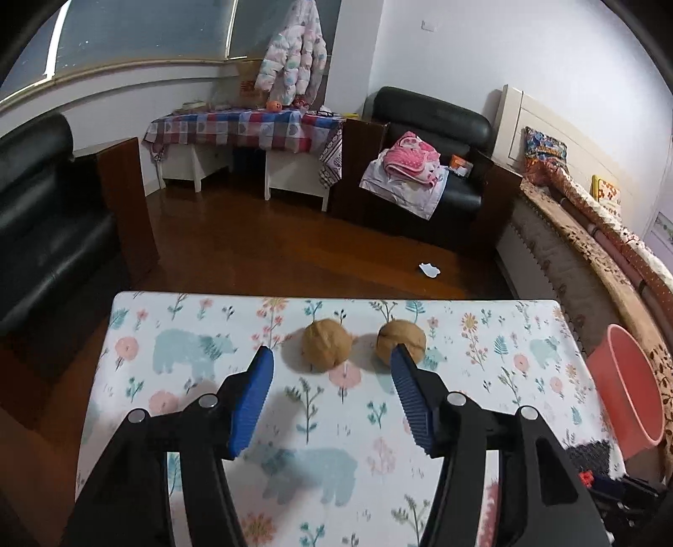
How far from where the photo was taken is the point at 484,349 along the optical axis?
0.210 m

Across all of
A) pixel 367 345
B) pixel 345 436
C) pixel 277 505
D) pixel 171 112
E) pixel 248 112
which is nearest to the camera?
pixel 277 505

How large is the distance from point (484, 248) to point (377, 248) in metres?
0.600

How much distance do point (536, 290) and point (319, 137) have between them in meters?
1.191

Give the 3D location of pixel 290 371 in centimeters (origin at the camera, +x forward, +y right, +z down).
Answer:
(17.2, -3.1, 6.0)

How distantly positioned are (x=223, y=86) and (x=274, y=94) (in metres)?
0.979

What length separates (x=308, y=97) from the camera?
1.297 m

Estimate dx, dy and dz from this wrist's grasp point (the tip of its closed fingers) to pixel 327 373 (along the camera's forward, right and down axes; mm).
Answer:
(46, -4, 27)

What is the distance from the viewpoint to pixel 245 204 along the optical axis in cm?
139.9

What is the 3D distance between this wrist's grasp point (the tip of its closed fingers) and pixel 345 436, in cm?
6.2

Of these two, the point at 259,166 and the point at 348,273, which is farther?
the point at 259,166

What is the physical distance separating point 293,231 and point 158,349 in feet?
3.682

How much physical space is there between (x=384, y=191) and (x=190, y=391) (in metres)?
1.152

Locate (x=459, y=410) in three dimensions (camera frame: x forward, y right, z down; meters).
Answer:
(0.067, 0.039, 0.039)

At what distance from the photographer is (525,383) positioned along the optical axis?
0.184m

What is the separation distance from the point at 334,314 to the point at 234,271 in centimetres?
87.0

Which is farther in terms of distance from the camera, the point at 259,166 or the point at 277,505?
the point at 259,166

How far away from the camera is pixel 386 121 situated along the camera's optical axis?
1.366 metres

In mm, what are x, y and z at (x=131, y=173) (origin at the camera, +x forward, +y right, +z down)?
(593, -663, -364)

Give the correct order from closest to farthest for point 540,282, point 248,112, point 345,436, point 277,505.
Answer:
point 277,505 < point 345,436 < point 540,282 < point 248,112

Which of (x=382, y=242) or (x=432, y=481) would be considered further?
(x=382, y=242)

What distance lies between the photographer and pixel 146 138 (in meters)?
1.158

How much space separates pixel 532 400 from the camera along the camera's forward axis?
17.1 cm

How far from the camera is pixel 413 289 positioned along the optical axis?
3.380 ft

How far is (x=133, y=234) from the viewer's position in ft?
2.282

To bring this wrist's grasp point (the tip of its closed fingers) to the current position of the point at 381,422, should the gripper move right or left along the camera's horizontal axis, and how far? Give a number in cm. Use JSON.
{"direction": "right", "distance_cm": 3.1}

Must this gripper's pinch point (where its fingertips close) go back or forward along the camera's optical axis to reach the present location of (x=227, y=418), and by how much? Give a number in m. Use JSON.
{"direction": "back", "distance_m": 0.061}
